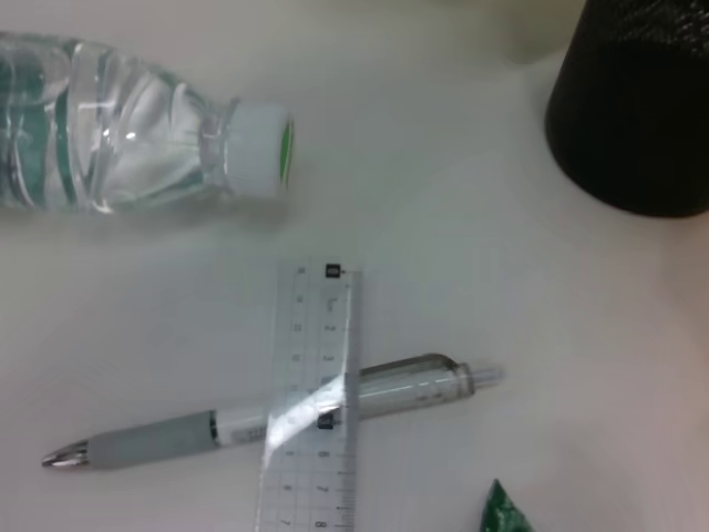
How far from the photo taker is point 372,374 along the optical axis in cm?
22.3

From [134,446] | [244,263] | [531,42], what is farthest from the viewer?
[531,42]

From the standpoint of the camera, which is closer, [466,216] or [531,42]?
[466,216]

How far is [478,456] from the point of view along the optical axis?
21.5 cm

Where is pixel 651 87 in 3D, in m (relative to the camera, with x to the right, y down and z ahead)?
(0.087, -0.054, 0.202)

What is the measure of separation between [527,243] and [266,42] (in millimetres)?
140

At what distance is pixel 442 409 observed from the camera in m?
0.221

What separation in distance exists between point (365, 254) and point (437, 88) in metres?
0.081

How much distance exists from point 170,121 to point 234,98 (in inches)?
2.69

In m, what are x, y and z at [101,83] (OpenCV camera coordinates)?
(-0.081, -0.057, 0.212)

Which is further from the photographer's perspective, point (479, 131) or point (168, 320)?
point (479, 131)

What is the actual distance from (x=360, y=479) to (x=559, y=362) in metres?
0.077

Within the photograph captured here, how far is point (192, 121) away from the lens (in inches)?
8.36

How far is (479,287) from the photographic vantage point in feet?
0.785

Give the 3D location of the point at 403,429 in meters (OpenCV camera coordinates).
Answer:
(0.014, 0.053, 0.218)

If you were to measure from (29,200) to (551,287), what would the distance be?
178mm

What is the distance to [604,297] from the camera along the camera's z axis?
0.237 meters

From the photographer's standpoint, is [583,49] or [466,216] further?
[466,216]

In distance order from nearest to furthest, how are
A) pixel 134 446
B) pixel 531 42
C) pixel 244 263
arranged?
pixel 134 446 → pixel 244 263 → pixel 531 42

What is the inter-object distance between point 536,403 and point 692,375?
53 mm

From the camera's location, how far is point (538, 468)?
0.698ft

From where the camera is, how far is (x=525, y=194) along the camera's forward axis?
10.04 inches

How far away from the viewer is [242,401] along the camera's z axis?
0.729 feet
